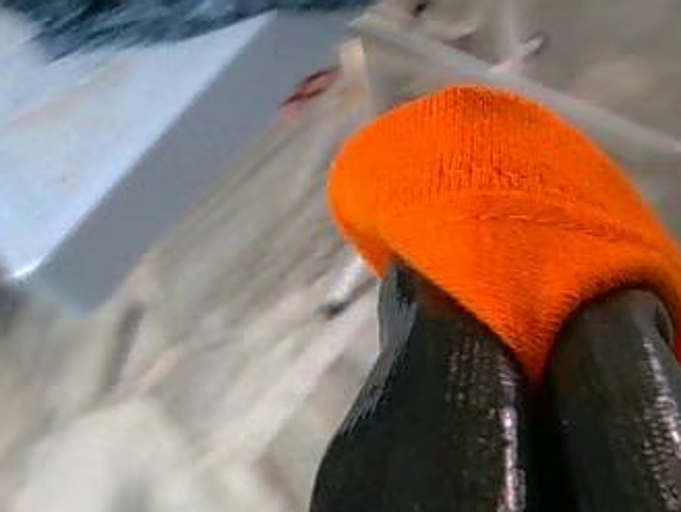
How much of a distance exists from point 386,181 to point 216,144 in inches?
14.72

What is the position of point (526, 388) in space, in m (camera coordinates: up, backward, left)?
(-0.011, -0.066, -0.015)

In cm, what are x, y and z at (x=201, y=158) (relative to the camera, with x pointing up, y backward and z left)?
(5.2, -45.2, 7.1)

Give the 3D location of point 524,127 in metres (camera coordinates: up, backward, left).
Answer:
(0.015, -0.092, -0.021)

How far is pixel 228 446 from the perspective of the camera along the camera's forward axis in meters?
1.275

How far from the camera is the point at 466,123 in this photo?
91mm

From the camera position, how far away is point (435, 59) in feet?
2.371

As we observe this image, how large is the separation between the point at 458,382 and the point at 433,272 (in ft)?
0.048

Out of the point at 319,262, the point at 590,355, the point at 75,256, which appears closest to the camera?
the point at 590,355

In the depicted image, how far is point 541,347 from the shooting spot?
69 mm

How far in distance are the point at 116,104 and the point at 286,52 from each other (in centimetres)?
10.7

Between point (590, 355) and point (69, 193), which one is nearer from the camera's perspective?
point (590, 355)

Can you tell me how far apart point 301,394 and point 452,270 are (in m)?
1.190

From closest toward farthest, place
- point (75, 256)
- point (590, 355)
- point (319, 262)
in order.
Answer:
point (590, 355) → point (75, 256) → point (319, 262)

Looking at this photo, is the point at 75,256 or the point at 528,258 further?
the point at 75,256

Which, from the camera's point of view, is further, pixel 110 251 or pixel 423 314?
pixel 110 251

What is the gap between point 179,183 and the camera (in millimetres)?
452

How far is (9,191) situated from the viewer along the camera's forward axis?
504mm

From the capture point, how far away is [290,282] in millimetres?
1387

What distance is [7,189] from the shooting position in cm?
50.7

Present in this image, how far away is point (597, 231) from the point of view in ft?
0.250

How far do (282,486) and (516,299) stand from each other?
115.4 cm

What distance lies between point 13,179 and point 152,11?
12.8cm
